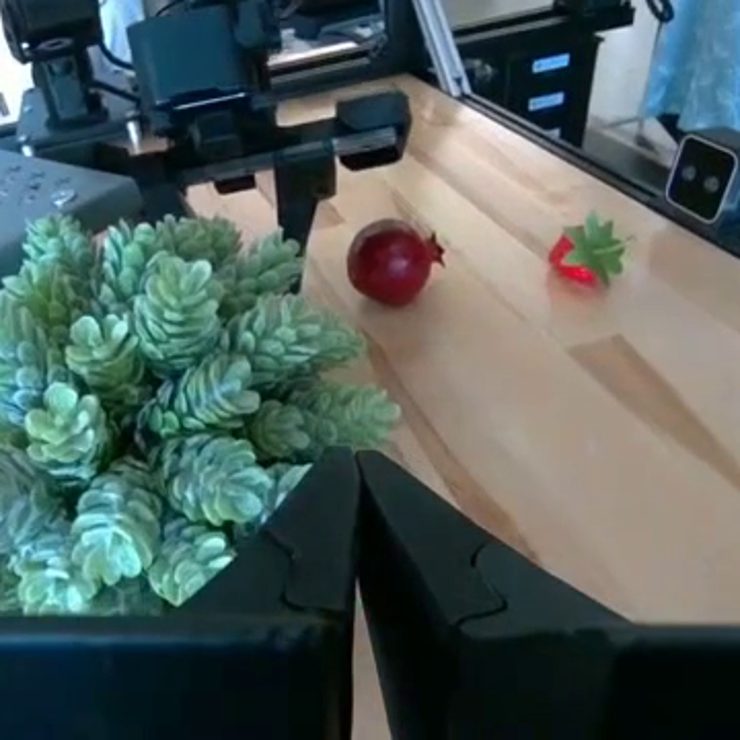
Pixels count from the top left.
The span of the strawberry from edge to edge is 38 millimetres.
The distance from the camera to the strawberry is 390 millimetres.
